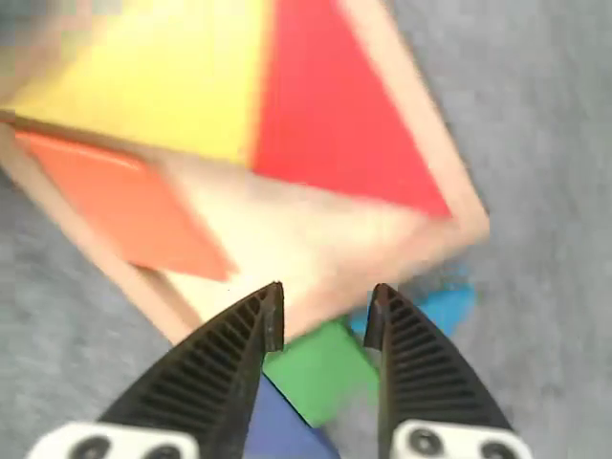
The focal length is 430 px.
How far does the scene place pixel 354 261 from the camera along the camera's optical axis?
0.531ft

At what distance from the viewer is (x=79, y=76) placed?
0.426 feet

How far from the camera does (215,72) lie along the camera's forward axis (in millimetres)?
130

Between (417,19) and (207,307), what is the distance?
0.412 feet

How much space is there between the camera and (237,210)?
0.157 m

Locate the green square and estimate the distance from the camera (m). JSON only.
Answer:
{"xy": [319, 369], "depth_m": 0.175}

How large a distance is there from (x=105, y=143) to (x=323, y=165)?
0.236 feet

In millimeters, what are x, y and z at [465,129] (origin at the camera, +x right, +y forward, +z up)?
(56, 150, 33)

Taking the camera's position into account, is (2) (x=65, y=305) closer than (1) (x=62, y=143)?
No

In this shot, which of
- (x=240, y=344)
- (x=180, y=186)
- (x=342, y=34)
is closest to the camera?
(x=240, y=344)

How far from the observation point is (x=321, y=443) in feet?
0.629

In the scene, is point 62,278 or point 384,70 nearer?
point 384,70

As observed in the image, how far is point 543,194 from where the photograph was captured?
16.1 centimetres

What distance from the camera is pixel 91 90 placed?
5.18 inches

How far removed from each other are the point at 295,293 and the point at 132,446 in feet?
0.324

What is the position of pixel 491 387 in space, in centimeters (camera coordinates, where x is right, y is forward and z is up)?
(8.5, 19.4, -7.3)

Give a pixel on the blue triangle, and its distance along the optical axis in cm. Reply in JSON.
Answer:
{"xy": [448, 300], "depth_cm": 16.7}

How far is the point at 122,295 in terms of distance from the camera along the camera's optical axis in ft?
0.553
